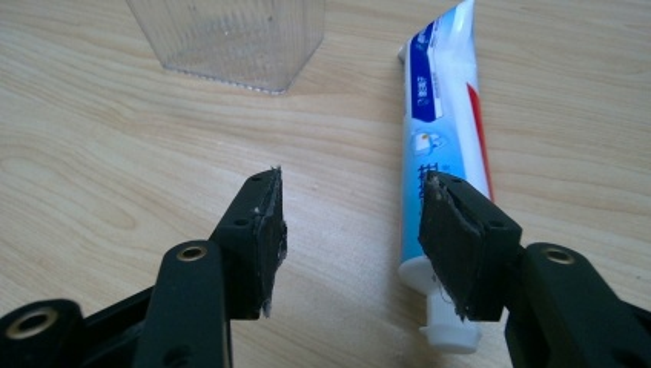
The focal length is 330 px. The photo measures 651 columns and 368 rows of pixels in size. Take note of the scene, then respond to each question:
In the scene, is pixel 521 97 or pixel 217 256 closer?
pixel 217 256

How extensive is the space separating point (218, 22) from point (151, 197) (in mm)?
104

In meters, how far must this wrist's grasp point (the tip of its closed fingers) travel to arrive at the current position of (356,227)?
0.048

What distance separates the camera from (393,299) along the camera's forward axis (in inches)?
5.45

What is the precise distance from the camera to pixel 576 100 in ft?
0.679

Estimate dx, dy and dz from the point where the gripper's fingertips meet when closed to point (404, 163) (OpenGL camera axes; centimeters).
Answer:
(2.6, 1.8, -3.4)

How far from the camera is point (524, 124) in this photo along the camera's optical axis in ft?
0.642

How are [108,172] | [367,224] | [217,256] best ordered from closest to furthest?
[217,256] < [367,224] < [108,172]

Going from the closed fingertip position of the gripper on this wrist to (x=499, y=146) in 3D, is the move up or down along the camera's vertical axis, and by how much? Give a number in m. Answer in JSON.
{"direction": "up", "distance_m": 0.030}

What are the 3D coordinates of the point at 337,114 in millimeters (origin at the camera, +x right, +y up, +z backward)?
(8, 44, -205)

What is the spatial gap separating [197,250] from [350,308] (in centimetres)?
8.5

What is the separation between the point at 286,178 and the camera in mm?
177

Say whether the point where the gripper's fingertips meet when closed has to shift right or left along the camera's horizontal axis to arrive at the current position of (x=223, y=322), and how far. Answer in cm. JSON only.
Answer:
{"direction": "left", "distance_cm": 2.5}

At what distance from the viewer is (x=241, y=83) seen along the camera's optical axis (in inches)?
8.71

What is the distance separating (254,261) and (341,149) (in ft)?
0.402

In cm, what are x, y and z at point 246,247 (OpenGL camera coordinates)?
(-1.7, -1.4, -7.3)

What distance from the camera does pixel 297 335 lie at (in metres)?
0.132

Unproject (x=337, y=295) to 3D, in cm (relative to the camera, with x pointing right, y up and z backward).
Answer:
(0.5, -4.6, -14.0)

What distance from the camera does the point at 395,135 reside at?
0.193 meters

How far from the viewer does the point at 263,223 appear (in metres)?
0.078

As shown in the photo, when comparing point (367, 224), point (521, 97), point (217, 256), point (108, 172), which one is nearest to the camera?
point (217, 256)

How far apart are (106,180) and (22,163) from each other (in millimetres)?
56

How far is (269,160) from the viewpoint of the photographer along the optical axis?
185 mm

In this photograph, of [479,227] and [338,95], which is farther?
[338,95]

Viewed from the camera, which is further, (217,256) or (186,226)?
(186,226)

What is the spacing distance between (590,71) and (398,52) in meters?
0.129
